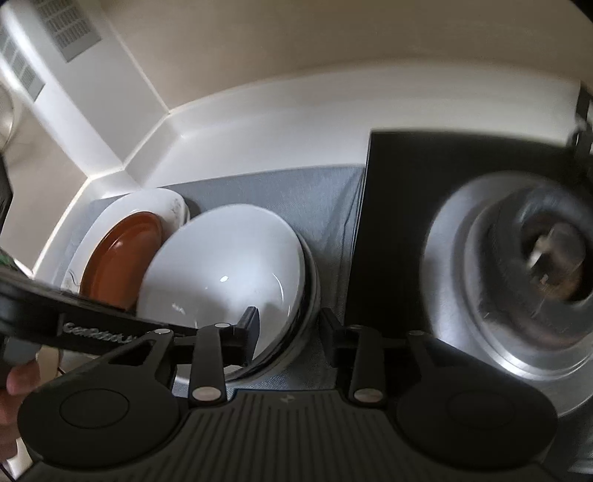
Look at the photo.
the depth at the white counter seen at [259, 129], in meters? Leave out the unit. 0.364
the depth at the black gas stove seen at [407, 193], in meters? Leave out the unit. 0.219
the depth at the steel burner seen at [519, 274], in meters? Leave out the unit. 0.117
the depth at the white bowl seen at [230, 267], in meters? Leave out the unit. 0.177
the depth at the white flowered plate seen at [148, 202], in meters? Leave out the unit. 0.302
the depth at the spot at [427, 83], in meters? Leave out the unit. 0.265
